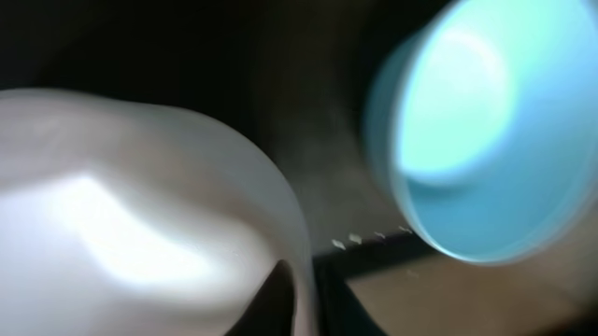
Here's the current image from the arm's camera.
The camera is 14 cm above the table.
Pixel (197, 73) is 0 cm above the table.
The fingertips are 6 cm off the table.
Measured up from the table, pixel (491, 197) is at 2 cm.
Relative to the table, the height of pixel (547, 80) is 2 cm.
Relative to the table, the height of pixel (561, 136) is 3 cm.
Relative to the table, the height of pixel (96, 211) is 0 cm.
